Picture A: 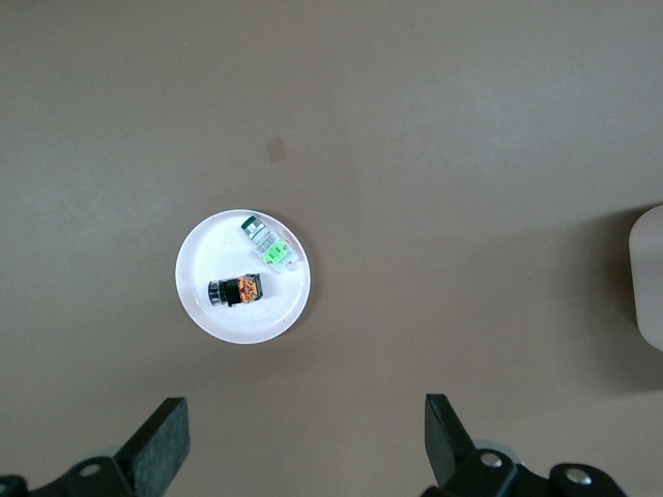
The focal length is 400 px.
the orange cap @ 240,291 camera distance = 0.532 m
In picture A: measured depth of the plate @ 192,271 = 0.559 m
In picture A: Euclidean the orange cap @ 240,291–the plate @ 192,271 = 0.083 m
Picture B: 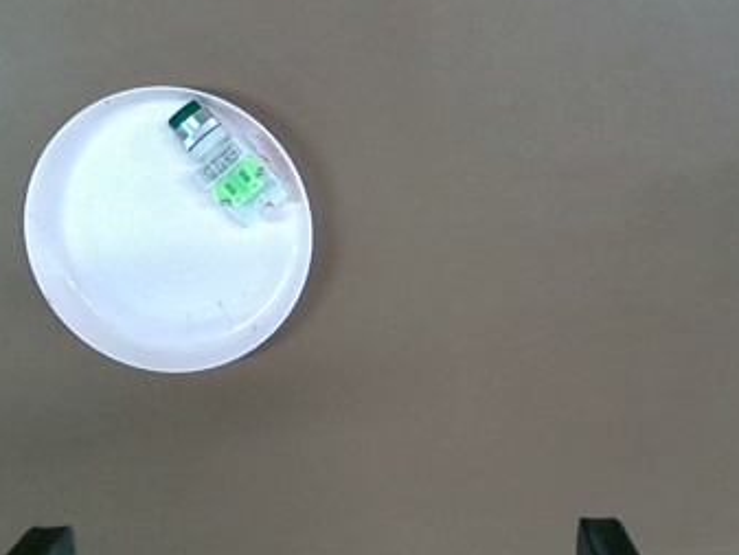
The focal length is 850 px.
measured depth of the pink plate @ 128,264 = 0.562 m
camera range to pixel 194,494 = 0.601 m
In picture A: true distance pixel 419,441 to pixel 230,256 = 0.379 m
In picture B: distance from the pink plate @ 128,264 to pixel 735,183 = 0.395 m
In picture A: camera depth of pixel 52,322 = 0.583 m
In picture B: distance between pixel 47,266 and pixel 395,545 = 0.301 m
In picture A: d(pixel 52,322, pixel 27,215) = 0.157 m
